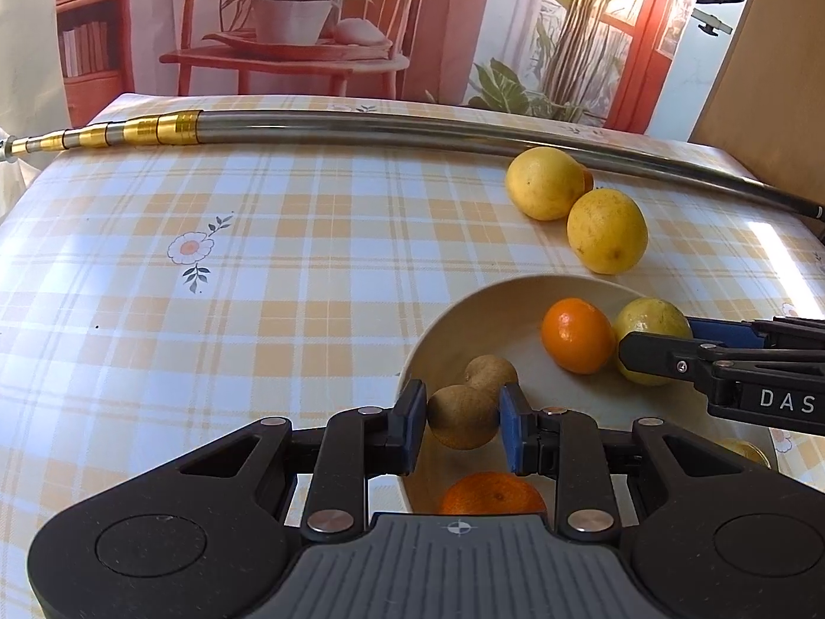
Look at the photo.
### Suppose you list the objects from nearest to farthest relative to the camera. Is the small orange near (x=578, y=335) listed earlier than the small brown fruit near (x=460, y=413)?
No

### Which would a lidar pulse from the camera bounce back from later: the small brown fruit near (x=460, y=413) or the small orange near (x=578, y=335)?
The small orange

